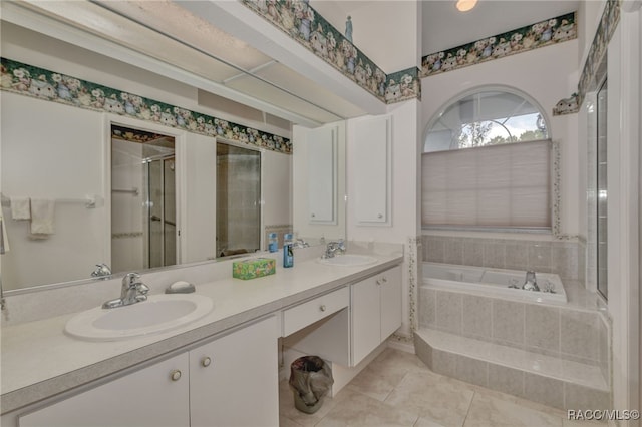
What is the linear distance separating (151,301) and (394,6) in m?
2.95

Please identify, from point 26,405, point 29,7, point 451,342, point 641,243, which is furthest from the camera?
point 451,342

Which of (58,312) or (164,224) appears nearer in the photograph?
(58,312)

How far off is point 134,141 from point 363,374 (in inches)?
83.0

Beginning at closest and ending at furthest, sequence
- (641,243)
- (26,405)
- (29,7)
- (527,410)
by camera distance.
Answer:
1. (26,405)
2. (29,7)
3. (641,243)
4. (527,410)

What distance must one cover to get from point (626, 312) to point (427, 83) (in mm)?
3021

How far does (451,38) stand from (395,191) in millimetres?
2055

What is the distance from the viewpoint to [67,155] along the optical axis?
1095 millimetres

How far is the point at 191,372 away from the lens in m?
0.94

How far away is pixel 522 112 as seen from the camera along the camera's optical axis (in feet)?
10.0

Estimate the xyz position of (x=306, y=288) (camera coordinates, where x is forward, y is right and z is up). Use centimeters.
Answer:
(143, -7, -38)

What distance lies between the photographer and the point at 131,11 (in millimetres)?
1148

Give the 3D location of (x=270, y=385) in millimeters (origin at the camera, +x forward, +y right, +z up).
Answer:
(1197, -213, -723)

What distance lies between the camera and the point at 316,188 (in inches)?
96.0

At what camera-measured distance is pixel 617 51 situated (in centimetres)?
147

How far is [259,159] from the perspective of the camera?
194 centimetres

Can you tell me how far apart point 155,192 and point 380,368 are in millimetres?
2016

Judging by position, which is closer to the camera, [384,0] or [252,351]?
[252,351]

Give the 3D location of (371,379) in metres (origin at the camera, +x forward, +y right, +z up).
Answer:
(2.08, 0.37, -1.21)

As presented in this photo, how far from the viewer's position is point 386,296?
2.22m

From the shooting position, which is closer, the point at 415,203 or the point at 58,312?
the point at 58,312

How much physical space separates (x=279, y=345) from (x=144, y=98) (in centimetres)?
177

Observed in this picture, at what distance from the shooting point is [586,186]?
2.48 metres
